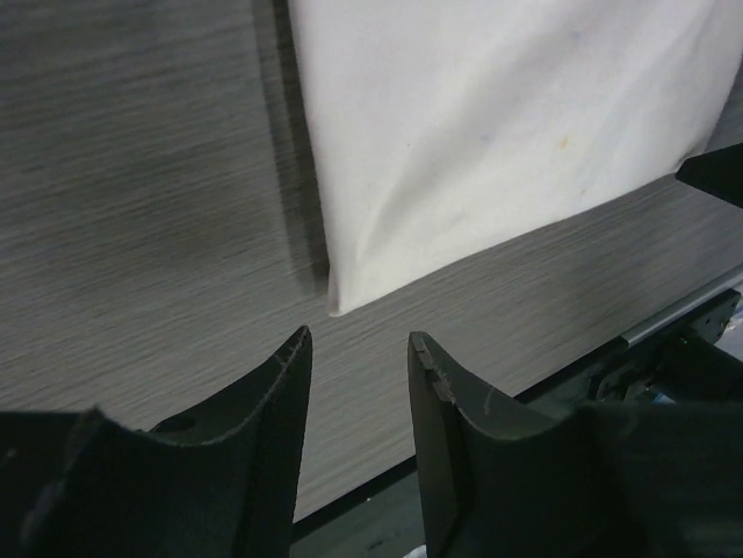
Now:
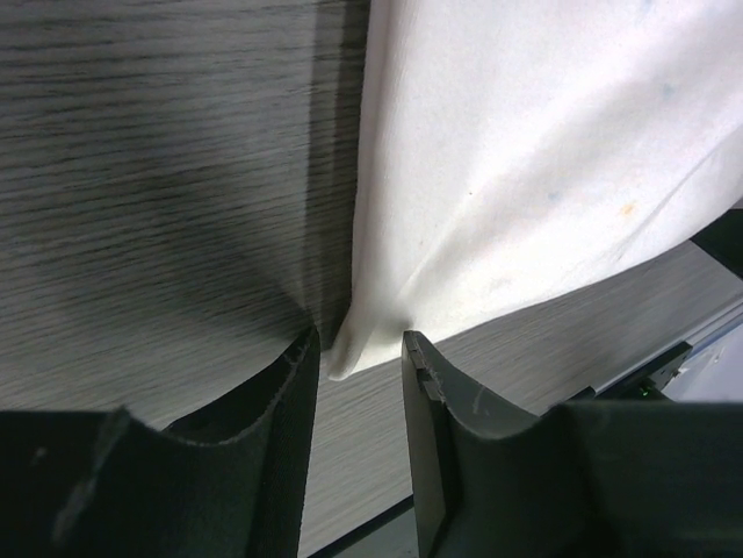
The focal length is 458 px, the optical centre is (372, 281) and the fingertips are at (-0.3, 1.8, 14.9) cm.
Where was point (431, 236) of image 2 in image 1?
[380, 183]
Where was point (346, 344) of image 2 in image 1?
[336, 285]
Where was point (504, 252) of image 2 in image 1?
[453, 191]
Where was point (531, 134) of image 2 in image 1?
[450, 89]
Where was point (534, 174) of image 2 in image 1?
[463, 122]
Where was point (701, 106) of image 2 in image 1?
[610, 43]
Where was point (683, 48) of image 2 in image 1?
[581, 4]
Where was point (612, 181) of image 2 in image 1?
[539, 120]
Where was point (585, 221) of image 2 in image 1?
[523, 157]
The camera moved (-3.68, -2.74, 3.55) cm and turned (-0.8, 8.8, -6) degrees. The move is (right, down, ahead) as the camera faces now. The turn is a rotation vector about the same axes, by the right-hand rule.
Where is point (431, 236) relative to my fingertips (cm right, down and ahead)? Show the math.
Same point in image 1: (380, 183)
Lens distortion: small
Corrected for the turn = (380, 183) rotated by (0.8, -8.8, 6) degrees = (320, 173)
Parallax in x = 320 − 431 = -111 px
Pixels from centre = 320 − 372 = -52 px
Depth = (focal length × move right − pixels from centre × move ahead) / parallax = (458 × (-3.68) − (-52) × 3.55) / (-111) = (-1685.44 − (-184.6)) / (-111) = -1500.84 / (-111) = 13.5 cm
Right of the camera = (x − centre x) × depth / focal length = (431 − 372) × 13.5 / 458 = 1.7 cm
Down from the camera = (y − centre y) × depth / focal length = (236 − 281) × 13.5 / 458 = -1.3 cm
Offset = (right, down, depth) − fingertips = (1.7, -1.3, 13.5) − (-0.3, 1.8, 14.9) = (2.0, -3.1, -1.4) cm
Between the fingers? no
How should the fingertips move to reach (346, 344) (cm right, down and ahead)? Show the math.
Same point in image 1: (336, 285)
Lens distortion: small
Corrected for the turn = (336, 285) rotated by (0.8, -8.8, 6) degrees = (264, 271)
Parallax in x = 264 − 346 = -82 px
Pixels from centre = 264 − 372 = -108 px
Depth = (focal length × move right − pixels from centre × move ahead) / parallax = (458 × (-3.68) − (-108) × 3.55) / (-82) = (-1685.44 − (-383.4)) / (-82) = -1302.04 / (-82) = 15.9 cm
Right of the camera = (x − centre x) × depth / focal length = (346 − 372) × 15.9 / 458 = -0.9 cm
Down from the camera = (y − centre y) × depth / focal length = (344 − 281) × 15.9 / 458 = 2.2 cm
Offset = (right, down, depth) − fingertips = (-0.9, 2.2, 15.9) − (-0.3, 1.8, 14.9) = (-0.6, 0.4, 1.0) cm
Between the fingers? maybe
